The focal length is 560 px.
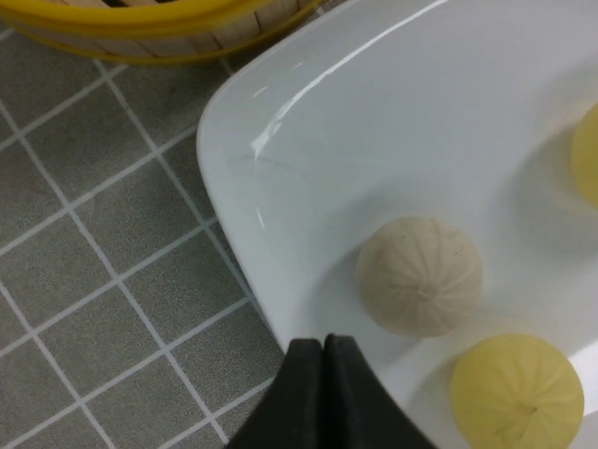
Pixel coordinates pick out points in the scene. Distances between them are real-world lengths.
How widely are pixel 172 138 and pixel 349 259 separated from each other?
9.8cm

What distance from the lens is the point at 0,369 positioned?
0.881ft

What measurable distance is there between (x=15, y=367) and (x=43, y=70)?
14.0 centimetres

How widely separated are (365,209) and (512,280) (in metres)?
0.07

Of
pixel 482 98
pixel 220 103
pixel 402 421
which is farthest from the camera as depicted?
pixel 482 98

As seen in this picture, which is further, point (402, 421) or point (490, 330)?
point (490, 330)

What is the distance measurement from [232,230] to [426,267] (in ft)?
0.27

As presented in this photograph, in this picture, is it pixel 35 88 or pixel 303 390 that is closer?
pixel 303 390

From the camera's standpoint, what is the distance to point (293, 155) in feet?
0.83

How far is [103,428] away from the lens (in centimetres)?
27.1

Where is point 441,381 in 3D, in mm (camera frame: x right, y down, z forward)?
(66, 73, 262)

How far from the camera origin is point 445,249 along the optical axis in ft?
0.75

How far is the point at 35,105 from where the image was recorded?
0.26 meters

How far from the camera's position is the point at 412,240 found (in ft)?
0.76

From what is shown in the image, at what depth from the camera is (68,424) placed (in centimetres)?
27.1

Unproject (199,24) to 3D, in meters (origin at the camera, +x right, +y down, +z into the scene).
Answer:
(-0.034, -0.070, 0.197)

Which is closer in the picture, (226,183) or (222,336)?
(226,183)

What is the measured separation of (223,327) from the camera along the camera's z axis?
0.27 meters

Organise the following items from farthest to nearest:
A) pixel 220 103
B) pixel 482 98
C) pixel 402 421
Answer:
pixel 482 98 → pixel 220 103 → pixel 402 421

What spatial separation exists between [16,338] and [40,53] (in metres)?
0.13

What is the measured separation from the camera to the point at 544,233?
10.12 inches

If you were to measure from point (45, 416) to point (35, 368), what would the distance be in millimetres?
24

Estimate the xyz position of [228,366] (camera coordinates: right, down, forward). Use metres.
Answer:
(-0.033, 0.068, 0.268)
